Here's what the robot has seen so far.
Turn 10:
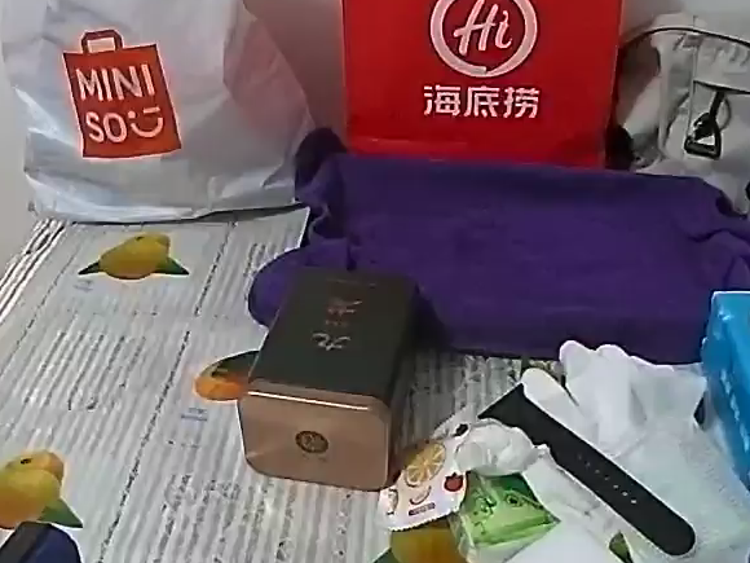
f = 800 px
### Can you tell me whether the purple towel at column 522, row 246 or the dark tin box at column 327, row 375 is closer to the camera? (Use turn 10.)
the dark tin box

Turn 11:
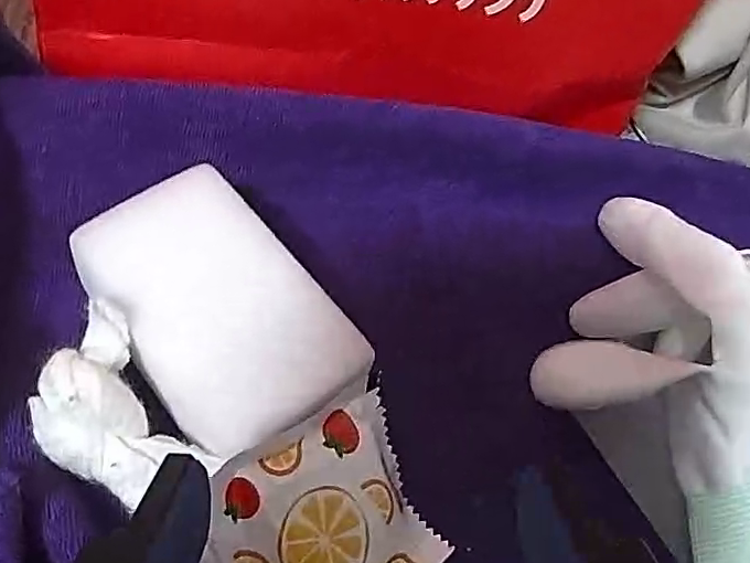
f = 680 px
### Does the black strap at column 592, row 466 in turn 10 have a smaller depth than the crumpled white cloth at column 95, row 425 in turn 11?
no

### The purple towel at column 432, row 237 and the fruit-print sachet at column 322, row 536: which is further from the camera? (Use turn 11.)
the purple towel

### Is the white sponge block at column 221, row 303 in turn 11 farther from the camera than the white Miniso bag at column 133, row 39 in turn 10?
no

